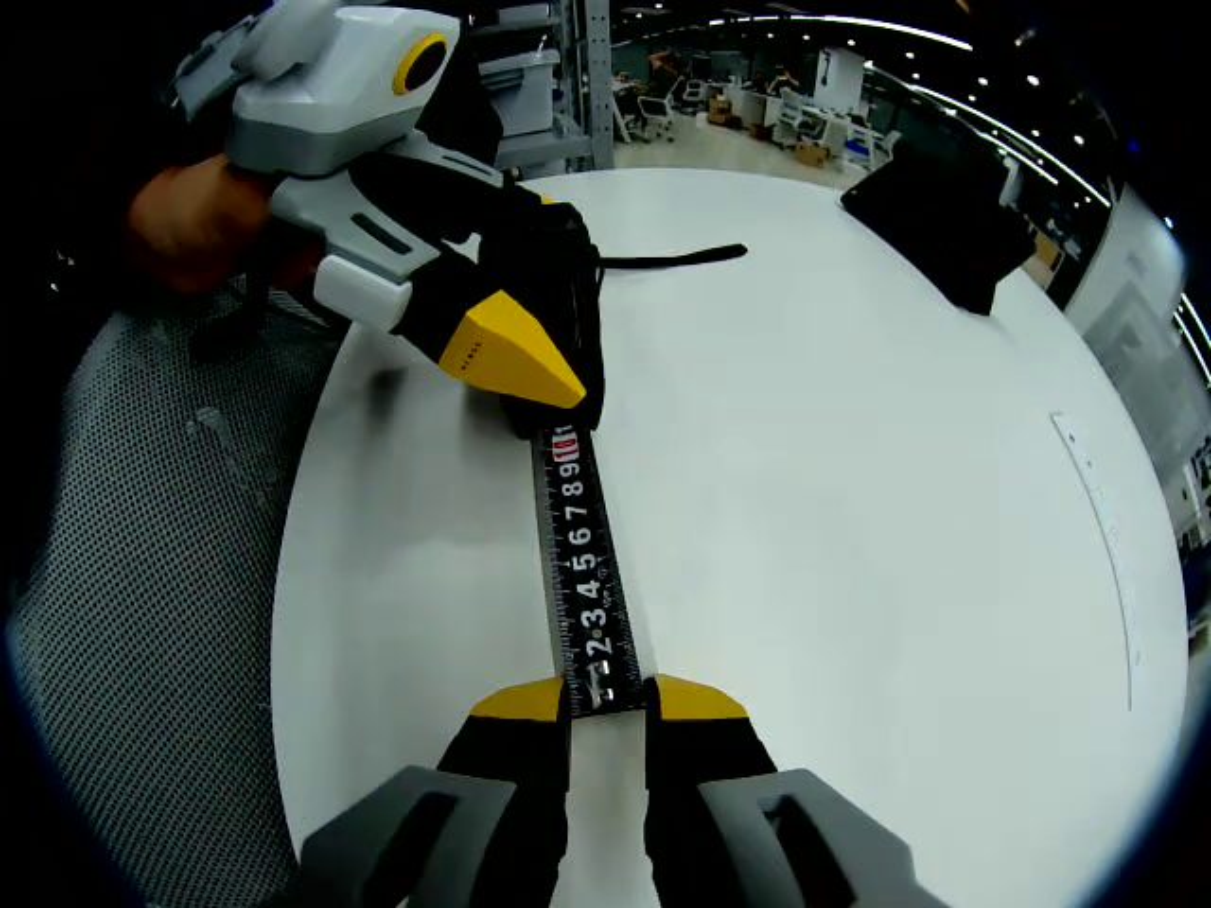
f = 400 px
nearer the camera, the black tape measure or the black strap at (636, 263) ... The black tape measure.
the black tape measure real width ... 0.02 metres.
